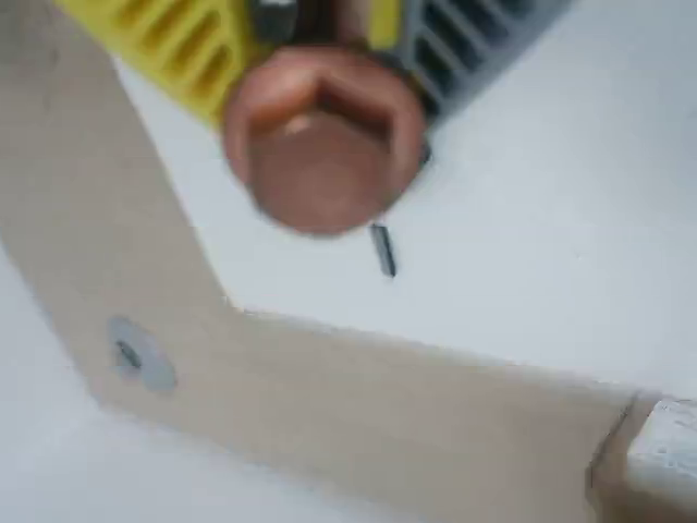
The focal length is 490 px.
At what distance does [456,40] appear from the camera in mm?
79

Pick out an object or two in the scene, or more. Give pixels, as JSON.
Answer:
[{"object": "bolt", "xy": [325, 147]}]
